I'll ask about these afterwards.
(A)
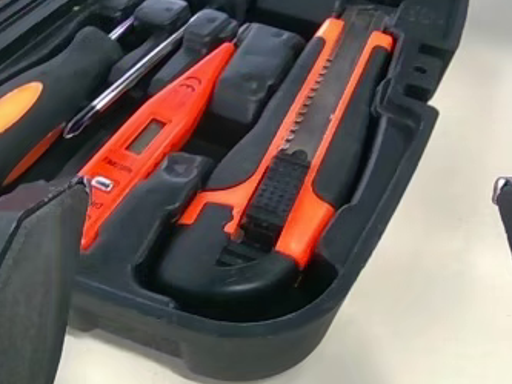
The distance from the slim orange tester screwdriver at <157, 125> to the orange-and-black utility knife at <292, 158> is 0.044 meters.
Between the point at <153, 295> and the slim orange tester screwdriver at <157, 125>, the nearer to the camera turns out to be the point at <153, 295>.
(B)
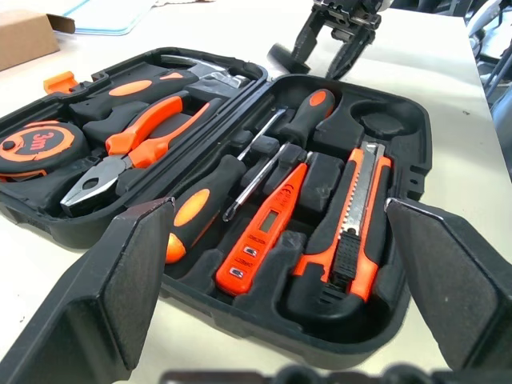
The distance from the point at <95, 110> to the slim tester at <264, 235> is 0.174 meters.
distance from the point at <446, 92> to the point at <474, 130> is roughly 0.070 meters
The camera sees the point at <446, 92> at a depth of 0.350 meters.
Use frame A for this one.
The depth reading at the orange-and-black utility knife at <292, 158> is 0.182 meters.
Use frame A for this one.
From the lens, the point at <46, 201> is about 0.087 meters away.
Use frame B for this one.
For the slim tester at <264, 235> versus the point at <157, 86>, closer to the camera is the slim tester at <264, 235>.
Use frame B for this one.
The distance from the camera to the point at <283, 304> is 0.146 meters.
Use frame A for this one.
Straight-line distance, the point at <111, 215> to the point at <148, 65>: 0.071 meters.
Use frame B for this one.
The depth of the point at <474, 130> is 0.302 meters.
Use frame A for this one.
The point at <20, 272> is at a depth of 0.074 meters.
